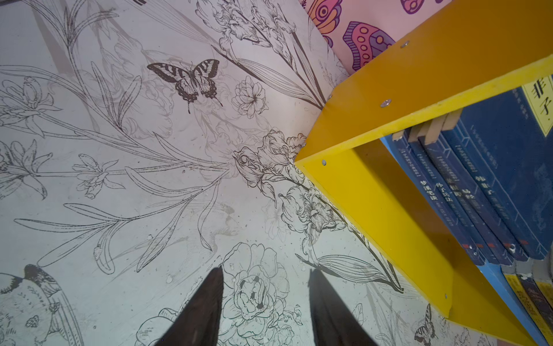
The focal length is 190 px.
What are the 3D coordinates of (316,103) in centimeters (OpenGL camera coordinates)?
(9.6, 11.6, -36.5)

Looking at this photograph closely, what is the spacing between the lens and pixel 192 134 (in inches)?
9.43

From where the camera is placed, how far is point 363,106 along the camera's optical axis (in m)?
0.241

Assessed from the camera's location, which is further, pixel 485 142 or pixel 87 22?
pixel 87 22

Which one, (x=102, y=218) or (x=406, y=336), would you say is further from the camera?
(x=406, y=336)

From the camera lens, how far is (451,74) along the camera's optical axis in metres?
0.155

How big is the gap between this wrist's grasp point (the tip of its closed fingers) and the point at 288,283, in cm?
19.5

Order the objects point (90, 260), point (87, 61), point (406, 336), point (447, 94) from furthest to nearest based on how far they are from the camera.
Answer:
point (406, 336), point (87, 61), point (90, 260), point (447, 94)

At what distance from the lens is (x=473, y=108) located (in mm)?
153

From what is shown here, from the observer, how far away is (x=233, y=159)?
259 millimetres

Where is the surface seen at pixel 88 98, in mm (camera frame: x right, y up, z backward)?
(-177, 66, -195)

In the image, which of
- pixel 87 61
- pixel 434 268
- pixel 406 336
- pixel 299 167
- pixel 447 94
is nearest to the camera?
pixel 447 94

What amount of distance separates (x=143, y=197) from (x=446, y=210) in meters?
0.312

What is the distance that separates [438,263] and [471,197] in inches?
15.31

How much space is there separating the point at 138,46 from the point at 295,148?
239 millimetres

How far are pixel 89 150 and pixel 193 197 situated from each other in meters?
0.106

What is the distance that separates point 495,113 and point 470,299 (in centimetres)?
47.9

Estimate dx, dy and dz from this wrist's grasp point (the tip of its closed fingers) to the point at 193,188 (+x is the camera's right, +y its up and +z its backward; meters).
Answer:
(-0.083, 0.030, -0.133)

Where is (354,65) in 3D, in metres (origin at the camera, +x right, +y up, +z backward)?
(0.209, 0.228, -0.457)

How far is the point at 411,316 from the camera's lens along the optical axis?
380 millimetres

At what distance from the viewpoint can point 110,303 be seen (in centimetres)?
17.3

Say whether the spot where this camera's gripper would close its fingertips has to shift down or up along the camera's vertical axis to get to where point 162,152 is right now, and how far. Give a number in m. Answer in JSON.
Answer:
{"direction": "up", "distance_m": 0.068}

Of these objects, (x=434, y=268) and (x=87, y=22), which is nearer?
(x=87, y=22)

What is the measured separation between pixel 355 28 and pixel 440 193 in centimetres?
37.3

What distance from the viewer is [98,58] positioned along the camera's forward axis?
20.6 centimetres

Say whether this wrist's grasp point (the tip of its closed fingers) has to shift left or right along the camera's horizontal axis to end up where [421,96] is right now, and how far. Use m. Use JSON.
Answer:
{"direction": "right", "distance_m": 0.135}

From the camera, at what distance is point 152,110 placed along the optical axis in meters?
0.222
